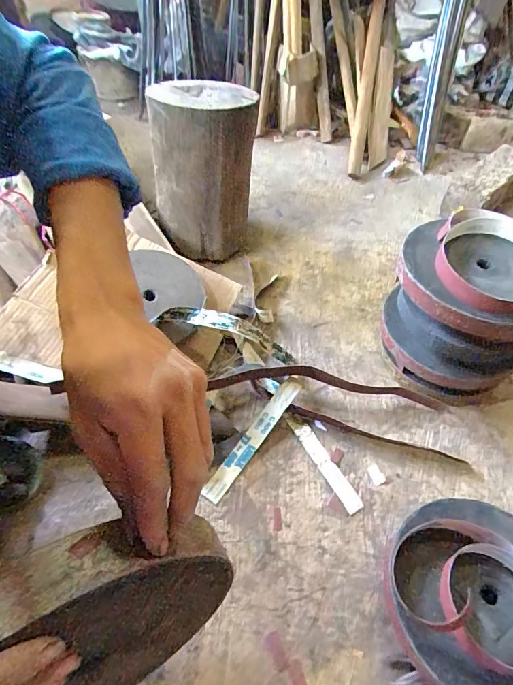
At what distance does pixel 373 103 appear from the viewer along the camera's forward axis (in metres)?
1.214

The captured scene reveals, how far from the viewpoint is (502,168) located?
102.2 centimetres

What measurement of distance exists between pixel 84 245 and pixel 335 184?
1.024 m

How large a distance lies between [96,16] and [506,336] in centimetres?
182.4

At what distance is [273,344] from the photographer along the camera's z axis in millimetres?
698

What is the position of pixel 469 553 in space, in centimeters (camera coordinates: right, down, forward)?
(26.7, 26.5, 49.3)

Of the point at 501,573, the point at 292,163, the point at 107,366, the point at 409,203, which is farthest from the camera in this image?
the point at 292,163

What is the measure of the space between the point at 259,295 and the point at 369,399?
323 millimetres

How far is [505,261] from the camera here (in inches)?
22.72

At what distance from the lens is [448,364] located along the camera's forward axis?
60.7 centimetres

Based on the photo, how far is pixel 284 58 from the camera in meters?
1.132

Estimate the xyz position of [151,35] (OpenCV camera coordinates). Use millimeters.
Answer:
(-342, -999, 1279)

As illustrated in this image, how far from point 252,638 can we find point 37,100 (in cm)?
58.0

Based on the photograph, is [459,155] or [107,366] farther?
[459,155]

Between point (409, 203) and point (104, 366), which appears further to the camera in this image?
point (409, 203)

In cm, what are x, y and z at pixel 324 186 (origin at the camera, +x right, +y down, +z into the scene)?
(19.8, -45.7, 115.2)

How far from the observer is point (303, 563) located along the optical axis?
0.521 metres

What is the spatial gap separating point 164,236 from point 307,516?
59.0cm

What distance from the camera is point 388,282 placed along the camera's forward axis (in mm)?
870

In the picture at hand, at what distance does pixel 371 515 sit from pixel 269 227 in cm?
71.5

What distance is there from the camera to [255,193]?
108.8 cm

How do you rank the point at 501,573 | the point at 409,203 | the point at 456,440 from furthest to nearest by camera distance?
the point at 409,203 > the point at 456,440 > the point at 501,573
